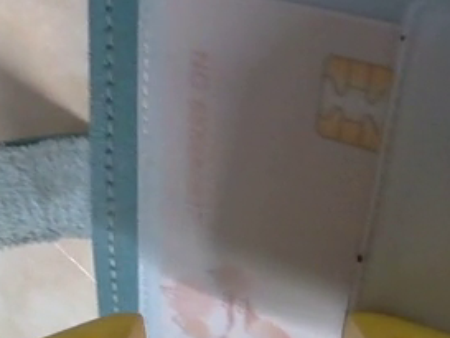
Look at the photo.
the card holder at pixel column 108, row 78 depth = 9.5 cm.
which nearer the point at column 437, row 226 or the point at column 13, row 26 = The point at column 437, row 226.
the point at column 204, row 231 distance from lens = 9.7 cm.
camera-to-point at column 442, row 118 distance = 7.2 cm.
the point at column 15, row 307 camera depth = 14.5 cm.
